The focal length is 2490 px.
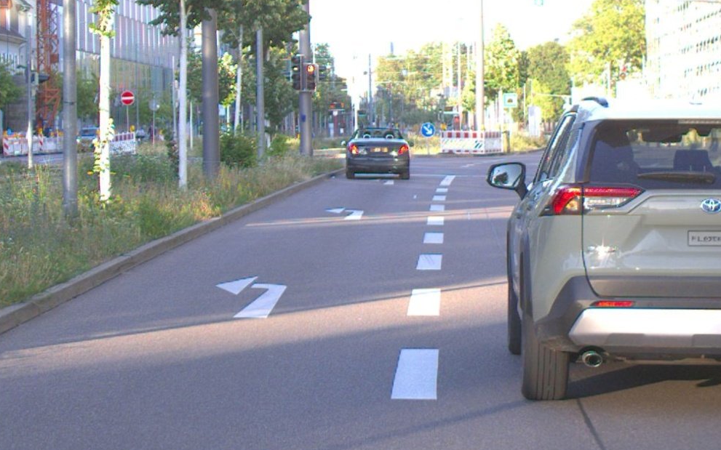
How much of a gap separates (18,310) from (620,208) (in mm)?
7134

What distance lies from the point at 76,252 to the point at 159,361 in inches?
294

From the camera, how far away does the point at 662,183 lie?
12.2 m

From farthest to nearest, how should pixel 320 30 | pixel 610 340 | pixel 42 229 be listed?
pixel 320 30 → pixel 42 229 → pixel 610 340

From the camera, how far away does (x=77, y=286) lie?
19.8m

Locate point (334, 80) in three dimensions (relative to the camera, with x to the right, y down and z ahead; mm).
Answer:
(-820, -4545, 78767)

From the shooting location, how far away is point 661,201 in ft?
39.9

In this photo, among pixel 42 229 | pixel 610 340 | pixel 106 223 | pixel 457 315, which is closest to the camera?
pixel 610 340

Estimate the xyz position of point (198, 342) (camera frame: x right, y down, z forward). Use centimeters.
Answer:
(-111, 80, 1700)

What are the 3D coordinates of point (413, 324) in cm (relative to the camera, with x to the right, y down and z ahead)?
(39, 73, 1844)

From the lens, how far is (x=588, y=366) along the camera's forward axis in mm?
12646

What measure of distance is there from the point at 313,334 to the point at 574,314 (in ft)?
18.1

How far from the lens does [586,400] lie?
12850mm

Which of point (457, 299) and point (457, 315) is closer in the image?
point (457, 315)

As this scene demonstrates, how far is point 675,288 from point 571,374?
86 cm

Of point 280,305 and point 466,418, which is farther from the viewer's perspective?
point 280,305

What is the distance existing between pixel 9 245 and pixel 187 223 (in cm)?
724

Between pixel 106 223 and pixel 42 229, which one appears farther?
pixel 106 223

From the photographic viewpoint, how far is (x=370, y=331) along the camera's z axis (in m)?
18.1

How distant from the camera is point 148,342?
1696 centimetres

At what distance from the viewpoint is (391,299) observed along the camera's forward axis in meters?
20.8

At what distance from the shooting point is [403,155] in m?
65.6

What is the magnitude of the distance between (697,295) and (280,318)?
7349 millimetres
